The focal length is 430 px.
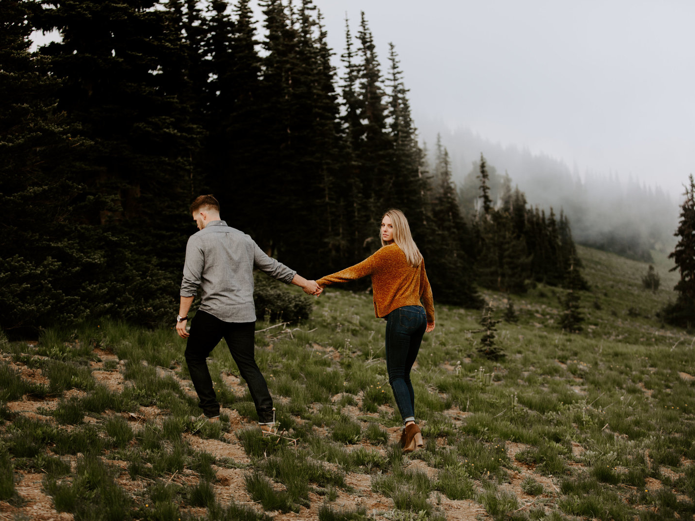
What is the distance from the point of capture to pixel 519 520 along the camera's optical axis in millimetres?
3834

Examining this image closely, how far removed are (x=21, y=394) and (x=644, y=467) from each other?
25.4ft

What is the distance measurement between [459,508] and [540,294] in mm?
53035

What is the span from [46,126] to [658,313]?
54.0m

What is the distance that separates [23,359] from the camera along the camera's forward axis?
6.04 metres

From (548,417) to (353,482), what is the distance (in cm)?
458

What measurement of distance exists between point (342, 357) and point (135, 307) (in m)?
4.56

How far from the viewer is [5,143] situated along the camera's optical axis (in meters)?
6.94

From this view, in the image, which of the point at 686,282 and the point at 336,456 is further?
the point at 686,282

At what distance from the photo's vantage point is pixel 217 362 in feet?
25.5

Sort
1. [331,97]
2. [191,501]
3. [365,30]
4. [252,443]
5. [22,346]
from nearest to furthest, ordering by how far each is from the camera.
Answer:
1. [191,501]
2. [252,443]
3. [22,346]
4. [331,97]
5. [365,30]

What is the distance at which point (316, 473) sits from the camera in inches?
171

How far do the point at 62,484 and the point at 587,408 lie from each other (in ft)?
27.1

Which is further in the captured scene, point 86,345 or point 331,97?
point 331,97

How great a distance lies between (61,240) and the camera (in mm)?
7941

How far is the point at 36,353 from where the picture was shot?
6498 mm

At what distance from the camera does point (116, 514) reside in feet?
10.1

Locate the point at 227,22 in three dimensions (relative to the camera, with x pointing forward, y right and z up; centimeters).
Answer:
(2985, -833, 1664)

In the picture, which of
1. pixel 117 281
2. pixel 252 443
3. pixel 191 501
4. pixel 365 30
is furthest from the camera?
pixel 365 30

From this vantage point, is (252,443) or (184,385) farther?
(184,385)

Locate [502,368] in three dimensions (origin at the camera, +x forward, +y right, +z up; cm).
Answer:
(1127, 413, -288)

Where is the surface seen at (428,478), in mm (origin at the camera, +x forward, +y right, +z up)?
(4573, 875, -2344)

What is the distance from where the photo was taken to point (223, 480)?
407 centimetres
